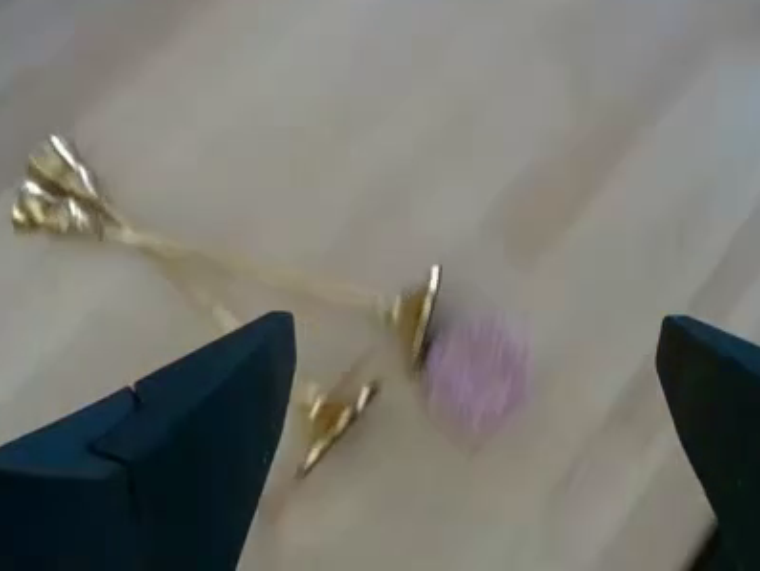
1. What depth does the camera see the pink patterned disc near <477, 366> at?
Maybe 0.345 m.
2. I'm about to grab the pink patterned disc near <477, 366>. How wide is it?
0.063 m
